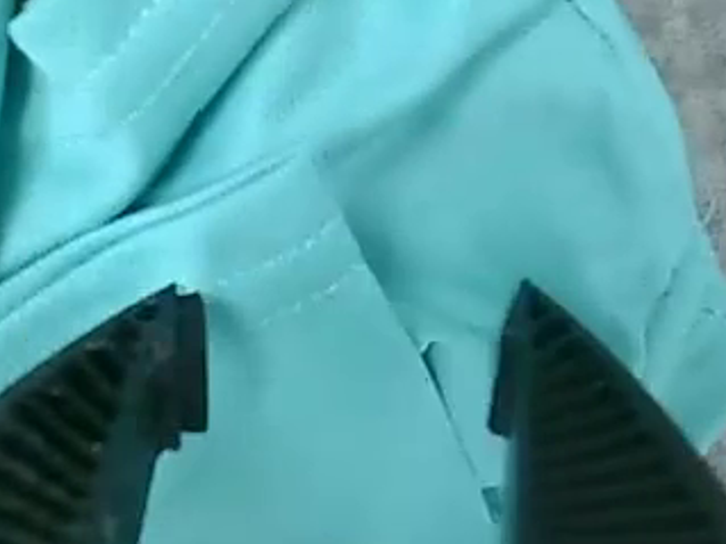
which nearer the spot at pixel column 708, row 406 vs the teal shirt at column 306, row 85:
teal shirt at column 306, row 85
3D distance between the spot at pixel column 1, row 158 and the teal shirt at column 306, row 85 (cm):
4.1
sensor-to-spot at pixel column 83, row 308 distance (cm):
13.4
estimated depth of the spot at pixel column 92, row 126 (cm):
12.7
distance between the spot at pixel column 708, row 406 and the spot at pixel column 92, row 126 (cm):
10.3
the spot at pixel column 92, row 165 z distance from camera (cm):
13.0
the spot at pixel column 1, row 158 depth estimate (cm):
13.1
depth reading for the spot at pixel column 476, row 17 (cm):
13.0
